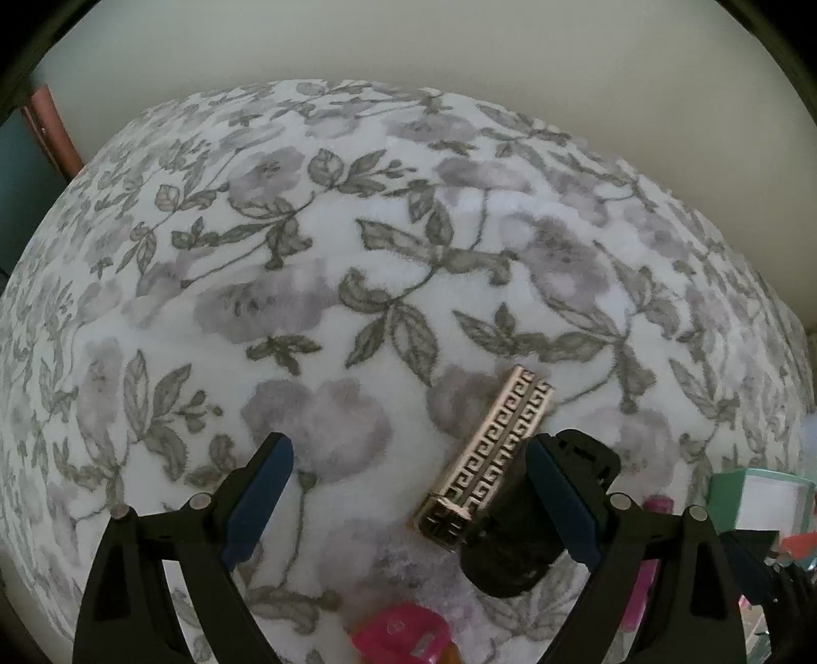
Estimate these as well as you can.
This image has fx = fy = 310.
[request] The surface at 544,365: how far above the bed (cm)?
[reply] Roughly 0.0 centimetres.
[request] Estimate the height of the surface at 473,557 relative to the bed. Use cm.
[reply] Roughly 1.8 centimetres.
